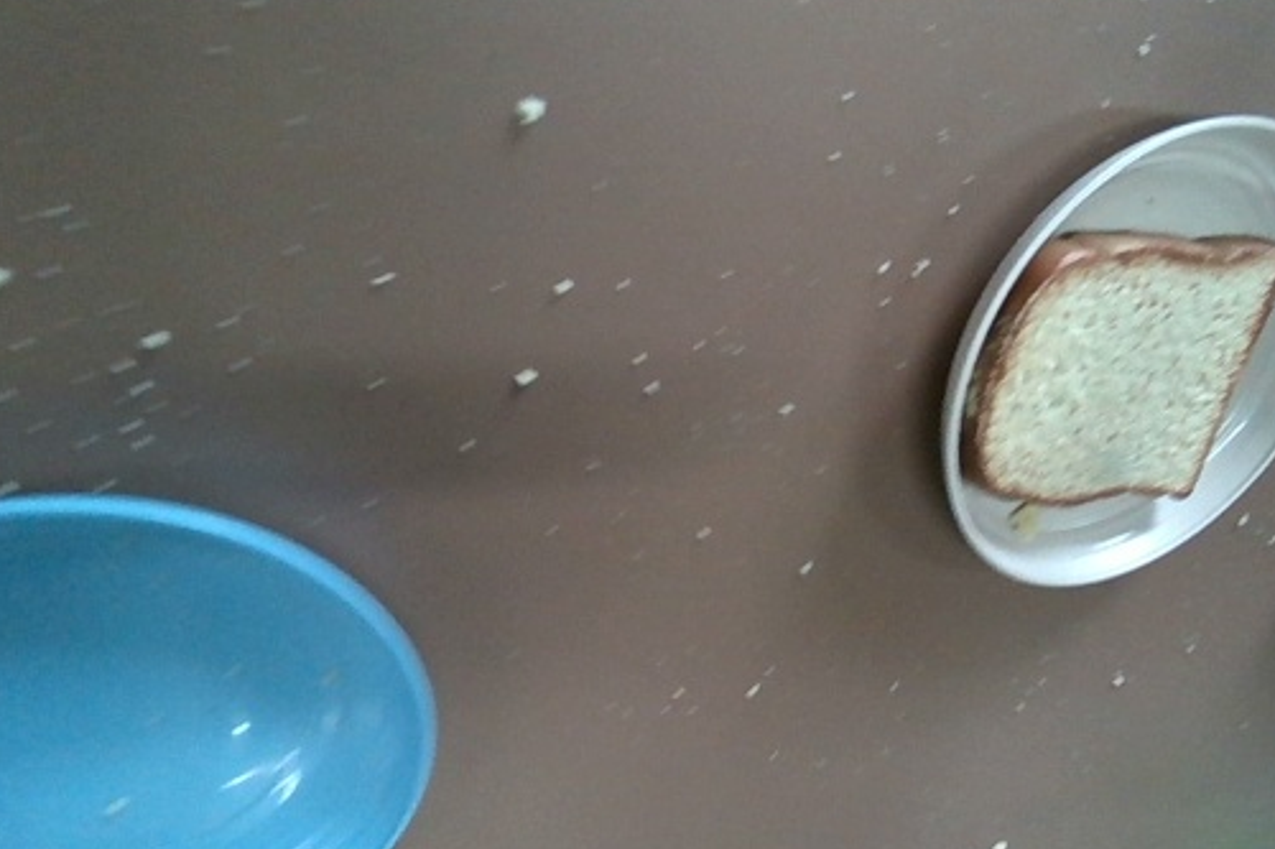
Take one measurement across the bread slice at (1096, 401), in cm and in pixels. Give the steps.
Actual size ≈ 11.3 cm
Edges: (1050, 504), (1170, 236)
Size in pixels = √((1170 - 1050)² + (504 - 236)²) = 294 px
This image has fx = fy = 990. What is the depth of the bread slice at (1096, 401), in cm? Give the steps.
Depth = focal length × actual size / size in pixels = 990 × 11.3 / 294 = 38.1 cm
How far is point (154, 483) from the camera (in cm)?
28.3
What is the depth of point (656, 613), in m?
0.38
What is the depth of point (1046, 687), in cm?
51.9
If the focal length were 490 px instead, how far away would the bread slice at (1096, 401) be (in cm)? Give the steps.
Depth = focal length × actual size / size in pixels = 490 × 11.3 / 294 = 18.8 cm
